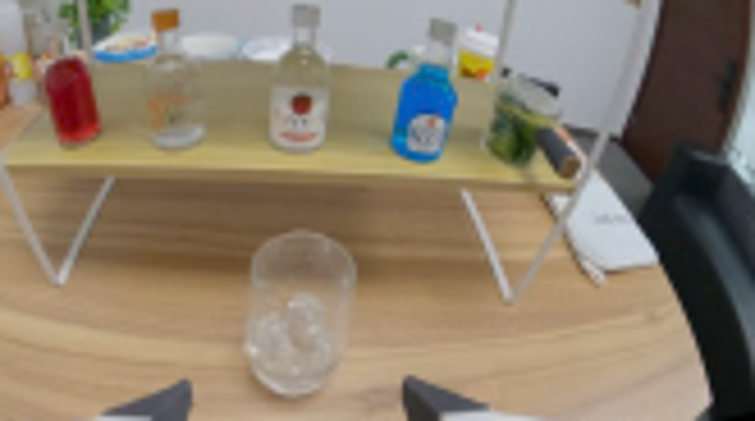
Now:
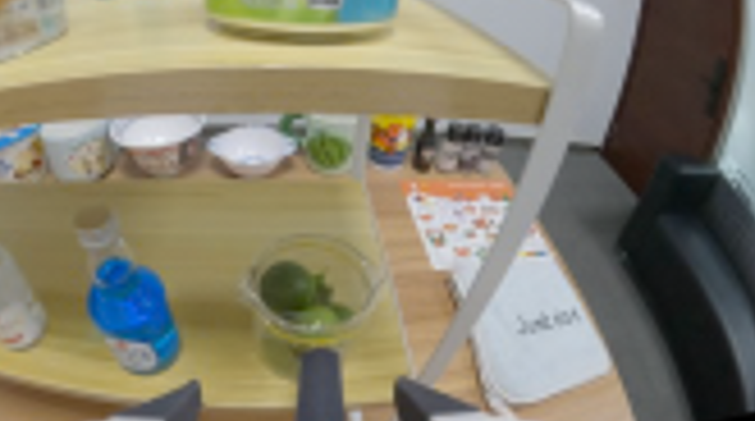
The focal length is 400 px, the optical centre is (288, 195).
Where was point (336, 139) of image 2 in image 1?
hidden
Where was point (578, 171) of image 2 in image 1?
hidden
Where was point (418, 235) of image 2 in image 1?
hidden
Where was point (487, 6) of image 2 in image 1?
out of view
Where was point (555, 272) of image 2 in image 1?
[609, 189]
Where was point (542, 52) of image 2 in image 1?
[569, 42]
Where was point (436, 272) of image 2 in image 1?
hidden
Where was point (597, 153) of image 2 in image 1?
[616, 142]
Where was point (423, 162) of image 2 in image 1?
hidden
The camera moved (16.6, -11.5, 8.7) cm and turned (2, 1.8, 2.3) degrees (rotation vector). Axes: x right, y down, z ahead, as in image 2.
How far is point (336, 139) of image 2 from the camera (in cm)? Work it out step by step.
Same point in image 1: hidden, so can't triangulate
Estimated depth ≈ 58.1 cm
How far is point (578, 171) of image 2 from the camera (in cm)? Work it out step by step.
Same point in image 1: hidden, so can't triangulate
Estimated depth ≈ 205.5 cm
